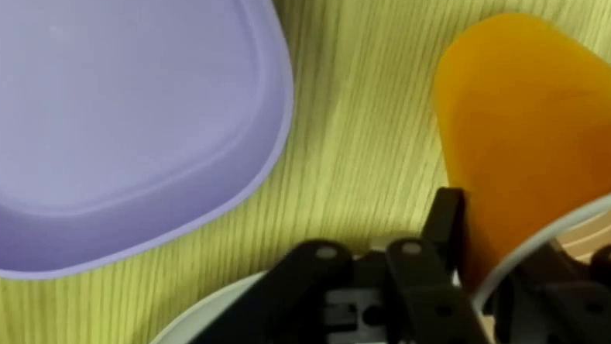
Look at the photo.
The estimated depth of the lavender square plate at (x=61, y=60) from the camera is 24.6 cm.
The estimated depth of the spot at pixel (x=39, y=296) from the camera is 29.7 cm.
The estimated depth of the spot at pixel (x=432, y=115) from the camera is 24.2 cm.
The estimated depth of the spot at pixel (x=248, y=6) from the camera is 22.8 cm.
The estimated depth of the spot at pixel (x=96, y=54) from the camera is 24.4 cm.
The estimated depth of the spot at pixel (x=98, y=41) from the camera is 24.2 cm.
